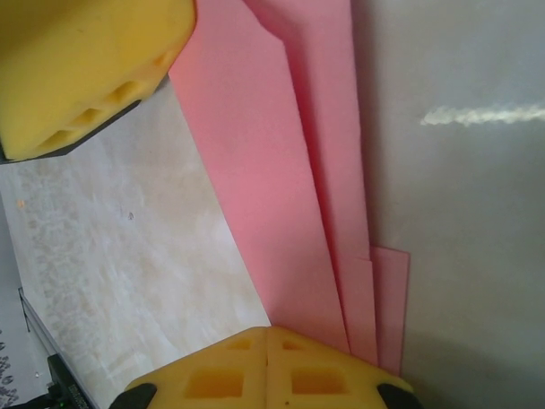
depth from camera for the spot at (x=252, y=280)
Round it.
Around 9 cm
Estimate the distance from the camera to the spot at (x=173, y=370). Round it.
Around 7 cm
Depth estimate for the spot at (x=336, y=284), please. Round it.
Around 7 cm
